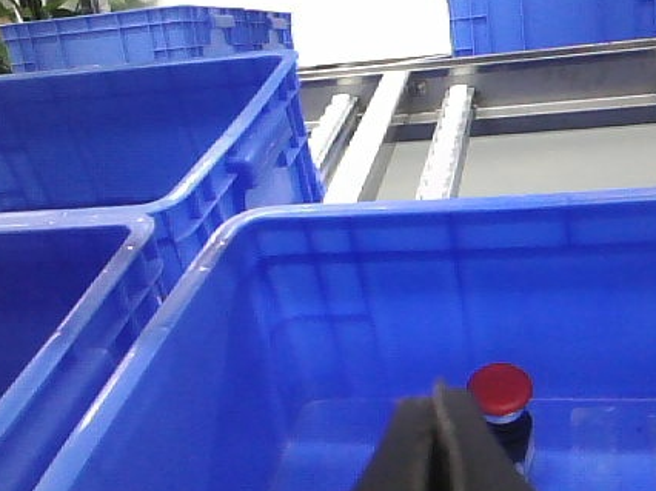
> does the gripper need to shift left to line up with the red button near (502, 388)
True or false?
False
> From the tips of the fingers, how far forward along the approach axis is the red button near (502, 388) (millimeters)? A rough figure will do. Write numbers in words.
Two hundred eighty-six millimetres
